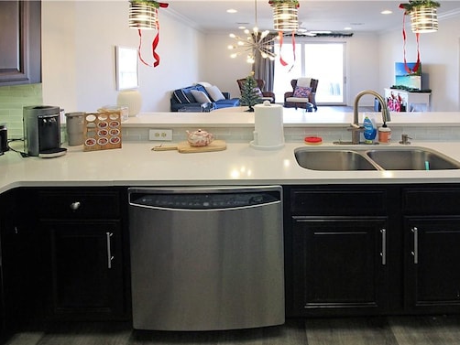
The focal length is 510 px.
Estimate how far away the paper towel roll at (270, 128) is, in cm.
298.4
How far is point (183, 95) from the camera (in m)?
10.45
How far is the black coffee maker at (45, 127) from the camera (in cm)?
275.4
